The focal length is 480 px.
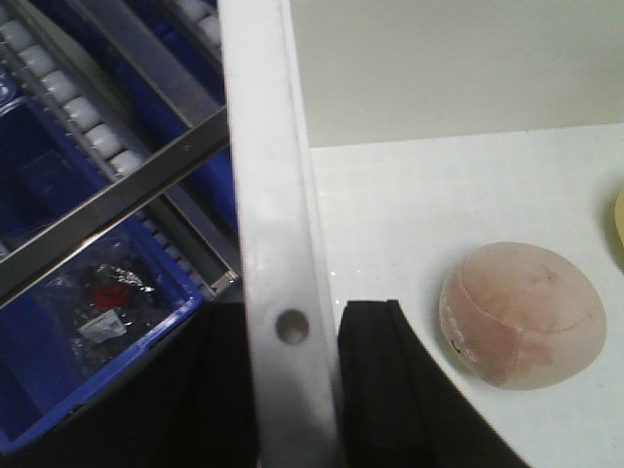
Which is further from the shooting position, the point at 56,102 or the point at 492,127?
the point at 56,102

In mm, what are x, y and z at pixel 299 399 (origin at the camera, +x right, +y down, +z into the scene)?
(0, 30, 78)

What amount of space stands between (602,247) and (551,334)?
0.124 m

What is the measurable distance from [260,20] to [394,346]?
0.227 ft

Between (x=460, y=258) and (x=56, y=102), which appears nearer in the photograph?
(x=460, y=258)

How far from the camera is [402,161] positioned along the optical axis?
1.115 feet

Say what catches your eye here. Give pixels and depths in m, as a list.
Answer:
- roller rack (79,107): 0.486 m
- pink ball (522,313): 0.244 m
- blue bin (58,341): 0.854 m

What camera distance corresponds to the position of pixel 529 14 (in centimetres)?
23.0

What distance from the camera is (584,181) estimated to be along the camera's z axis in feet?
1.147

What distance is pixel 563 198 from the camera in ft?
1.126

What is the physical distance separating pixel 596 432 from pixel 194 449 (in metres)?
0.308

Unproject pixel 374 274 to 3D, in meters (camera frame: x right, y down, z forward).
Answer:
(0.048, 0.041, 0.314)

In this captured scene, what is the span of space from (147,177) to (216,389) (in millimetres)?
366

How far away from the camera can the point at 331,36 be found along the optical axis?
217mm

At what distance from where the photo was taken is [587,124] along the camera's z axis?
1.194 feet

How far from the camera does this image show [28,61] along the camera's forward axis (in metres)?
0.488

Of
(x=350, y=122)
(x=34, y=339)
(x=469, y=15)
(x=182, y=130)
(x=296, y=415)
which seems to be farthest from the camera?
(x=34, y=339)

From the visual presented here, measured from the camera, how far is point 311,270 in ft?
0.268
